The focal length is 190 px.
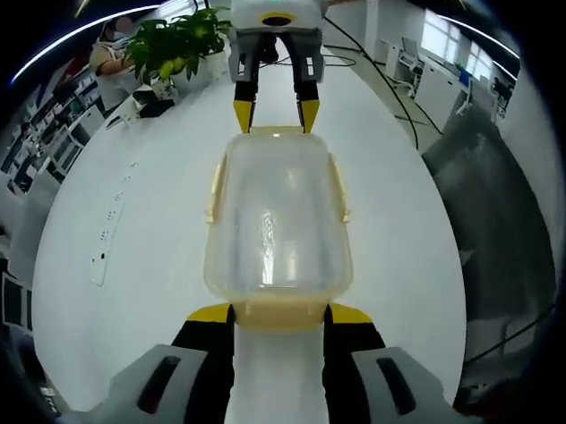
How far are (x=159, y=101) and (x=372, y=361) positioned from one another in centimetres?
73.3

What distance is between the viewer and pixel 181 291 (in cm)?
19.0

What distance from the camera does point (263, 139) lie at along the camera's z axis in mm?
208

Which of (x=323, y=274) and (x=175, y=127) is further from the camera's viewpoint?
(x=175, y=127)

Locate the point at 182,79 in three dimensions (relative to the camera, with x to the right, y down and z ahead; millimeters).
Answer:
(-314, -424, 425)

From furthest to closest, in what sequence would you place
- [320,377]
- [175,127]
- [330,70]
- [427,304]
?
1. [330,70]
2. [175,127]
3. [427,304]
4. [320,377]

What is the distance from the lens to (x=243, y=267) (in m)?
0.19

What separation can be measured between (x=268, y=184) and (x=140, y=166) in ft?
0.99

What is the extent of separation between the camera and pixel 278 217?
0.703ft

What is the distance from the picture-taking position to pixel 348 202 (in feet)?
0.80

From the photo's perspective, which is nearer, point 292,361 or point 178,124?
point 292,361

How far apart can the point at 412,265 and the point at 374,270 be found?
5.8cm

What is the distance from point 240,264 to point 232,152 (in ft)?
0.41

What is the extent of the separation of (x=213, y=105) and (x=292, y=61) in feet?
1.07

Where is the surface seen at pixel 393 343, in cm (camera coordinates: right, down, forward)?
(12.7, 14.9, 14.9)

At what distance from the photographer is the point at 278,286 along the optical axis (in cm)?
18.1

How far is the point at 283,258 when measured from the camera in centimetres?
19.6

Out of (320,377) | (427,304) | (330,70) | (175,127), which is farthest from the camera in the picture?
(330,70)

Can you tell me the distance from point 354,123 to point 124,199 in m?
0.47

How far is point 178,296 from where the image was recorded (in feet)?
0.61

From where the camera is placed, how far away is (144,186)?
27.8 centimetres

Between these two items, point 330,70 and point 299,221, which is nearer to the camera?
point 299,221

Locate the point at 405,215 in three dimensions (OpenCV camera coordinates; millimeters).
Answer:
(174, 3, 230)
